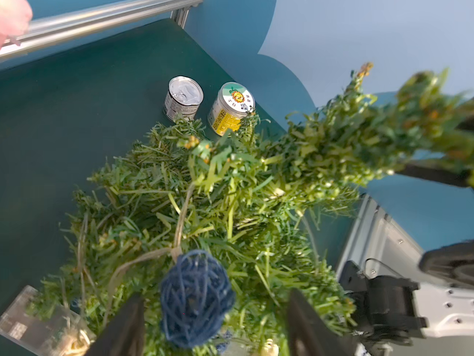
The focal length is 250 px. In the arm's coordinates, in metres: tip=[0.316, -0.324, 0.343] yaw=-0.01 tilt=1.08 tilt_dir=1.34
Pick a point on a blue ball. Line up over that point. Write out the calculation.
Blue ball: at (195, 297)
Spot straight below the gripper: (215, 292)
Error right in the picture ≈ -0.009 m
Error up in the picture ≈ -0.002 m
Picture right, in the arm's axes = (cos(yaw), sin(yaw)) = (cos(-0.01), sin(-0.01)) = (1.000, -0.010)
Picture up, in the arm's axes = (-sin(yaw), cos(yaw)) = (0.010, 1.000)
Move = error right · picture right + error up · picture up = -0.009 · (1.000, -0.010) + (-0.002) · (0.010, 1.000) = (-0.009, -0.002) m
New position = tip + move = (0.316, -0.324) + (-0.009, -0.002) = (0.307, -0.326) m
Length of the move = √((-0.009)² + (-0.002)²) = 0.009 m
Lined up already (within 0.02 m)? 0.009 < 0.02, so yes
